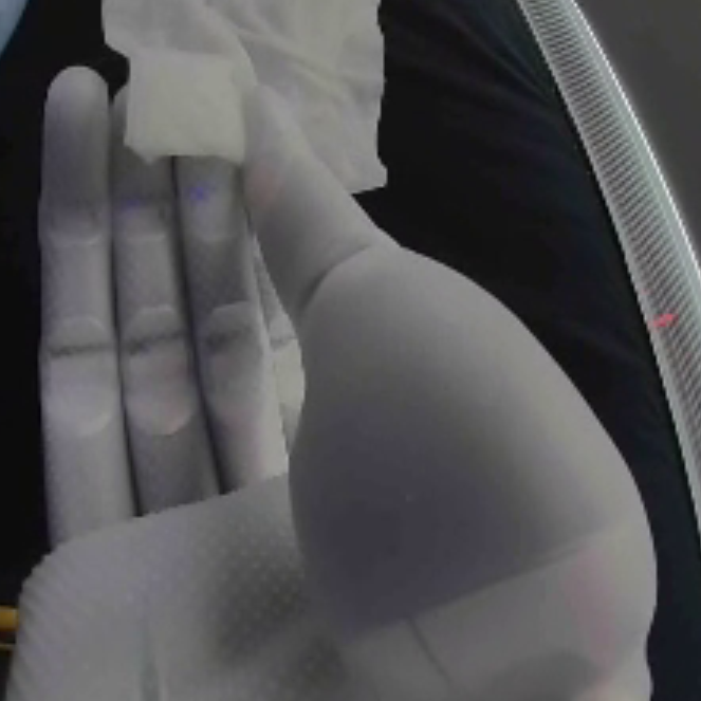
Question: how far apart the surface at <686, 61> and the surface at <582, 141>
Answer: They're about 42.4 cm apart.

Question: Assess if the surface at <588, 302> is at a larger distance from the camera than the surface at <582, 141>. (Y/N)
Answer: N.

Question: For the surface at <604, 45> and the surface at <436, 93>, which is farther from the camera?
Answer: The surface at <604, 45>.

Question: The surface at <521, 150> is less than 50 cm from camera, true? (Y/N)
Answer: N.

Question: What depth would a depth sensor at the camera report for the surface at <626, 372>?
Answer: Somewhere near 106.5 cm.

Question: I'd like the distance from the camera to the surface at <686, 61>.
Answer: About 90.5 cm.

